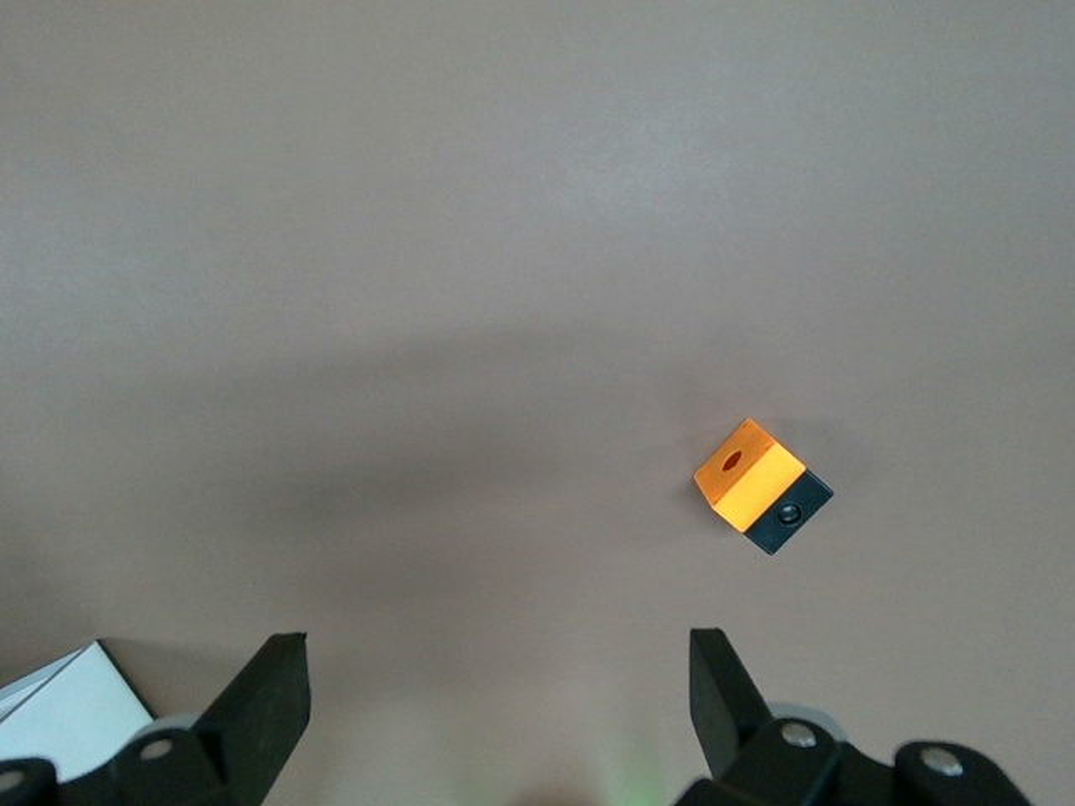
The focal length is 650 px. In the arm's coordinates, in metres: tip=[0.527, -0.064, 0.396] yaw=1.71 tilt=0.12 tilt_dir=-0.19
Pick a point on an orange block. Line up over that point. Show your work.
Orange block: at (761, 487)
Spot straight below the gripper: (542, 368)
Error right in the picture ≈ 0.170 m
Error up in the picture ≈ -0.081 m
Picture right, in the arm's axes = (cos(yaw), sin(yaw)) = (cos(1.71), sin(1.71)) = (-0.139, 0.990)
Picture up, in the arm's axes = (-sin(yaw), cos(yaw)) = (-0.990, -0.139)
Move = error right × picture right + error up × picture up = 0.170 × (-0.139, 0.990) + (-0.081) × (-0.990, -0.139) = (0.057, 0.180) m
New position = tip + move = (0.527, -0.064) + (0.057, 0.180) = (0.584, 0.116) m
Length of the move = √(0.057² + 0.180²) = 0.189 m
Lined up already (within 0.02 m)? 0.189 ≥ 0.02, so no
